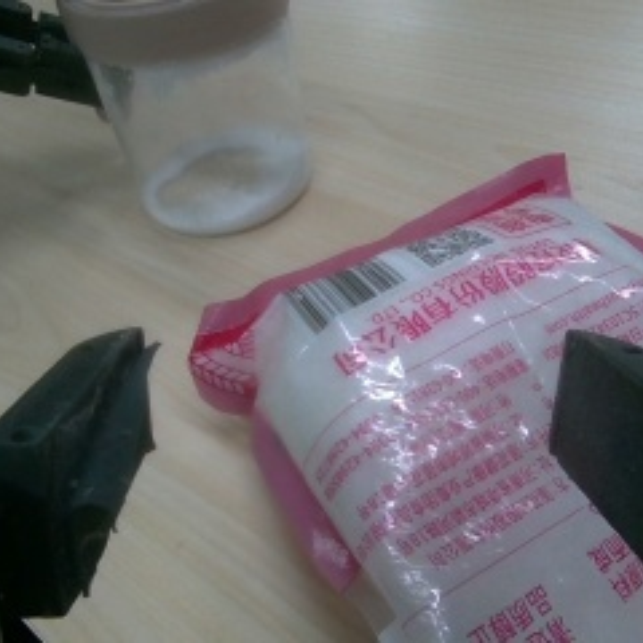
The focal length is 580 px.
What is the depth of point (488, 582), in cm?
11.0
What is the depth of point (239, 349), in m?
0.163
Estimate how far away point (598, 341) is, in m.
0.089
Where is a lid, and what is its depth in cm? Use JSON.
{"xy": [129, 33], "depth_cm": 18.5}
